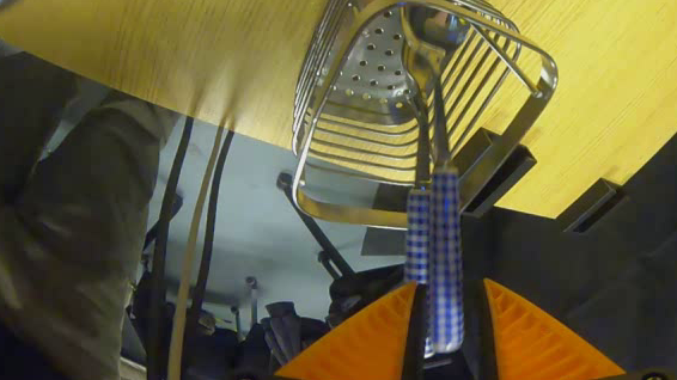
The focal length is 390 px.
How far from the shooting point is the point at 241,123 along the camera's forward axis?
26.6 cm

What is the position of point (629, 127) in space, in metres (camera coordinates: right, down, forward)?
(0.260, -0.059, 0.279)

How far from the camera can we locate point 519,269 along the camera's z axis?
962 millimetres

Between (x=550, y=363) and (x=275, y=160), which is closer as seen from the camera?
(x=550, y=363)

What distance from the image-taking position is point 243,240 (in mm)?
1521

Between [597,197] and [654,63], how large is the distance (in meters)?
0.173

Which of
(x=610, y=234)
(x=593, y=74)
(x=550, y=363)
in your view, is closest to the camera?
(x=550, y=363)

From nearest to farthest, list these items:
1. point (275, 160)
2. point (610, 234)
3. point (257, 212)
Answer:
point (610, 234)
point (275, 160)
point (257, 212)

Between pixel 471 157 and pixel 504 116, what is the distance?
44 mm

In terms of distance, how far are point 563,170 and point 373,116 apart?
0.660 ft

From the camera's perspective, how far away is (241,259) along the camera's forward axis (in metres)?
1.632

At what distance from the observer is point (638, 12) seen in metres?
0.184

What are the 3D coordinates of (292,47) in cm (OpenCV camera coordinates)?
(-3.1, -9.4, 21.9)

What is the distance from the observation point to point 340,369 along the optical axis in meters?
0.094

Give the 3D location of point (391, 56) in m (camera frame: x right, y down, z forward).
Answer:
(0.029, -0.090, 0.217)

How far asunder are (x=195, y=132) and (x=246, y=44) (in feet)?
3.306

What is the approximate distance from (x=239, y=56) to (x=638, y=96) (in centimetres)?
31.3

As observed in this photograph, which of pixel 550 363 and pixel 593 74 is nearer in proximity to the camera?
pixel 550 363

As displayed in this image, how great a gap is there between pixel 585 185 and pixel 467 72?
222mm

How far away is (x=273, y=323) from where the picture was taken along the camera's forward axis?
677 millimetres

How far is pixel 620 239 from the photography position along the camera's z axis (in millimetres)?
656

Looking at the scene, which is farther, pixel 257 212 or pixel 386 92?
pixel 257 212

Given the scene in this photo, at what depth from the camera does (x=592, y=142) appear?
29.5 centimetres
